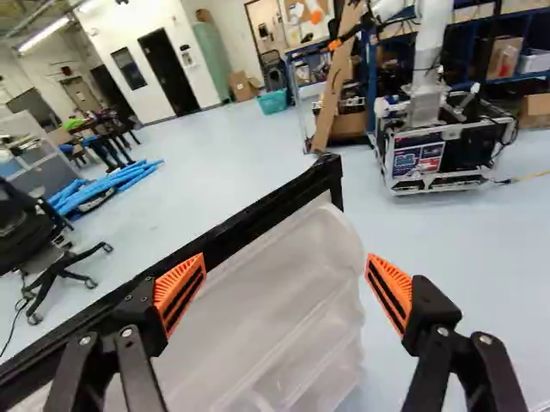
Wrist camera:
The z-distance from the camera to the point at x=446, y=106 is 1.18 m.
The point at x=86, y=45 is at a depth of 5.42 m.
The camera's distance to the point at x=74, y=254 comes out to 1.60 m.
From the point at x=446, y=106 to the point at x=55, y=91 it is 8.65 m.
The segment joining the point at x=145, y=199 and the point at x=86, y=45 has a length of 6.79 m.
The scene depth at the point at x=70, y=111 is 5.59 m.
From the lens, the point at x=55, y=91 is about 5.26 m away.
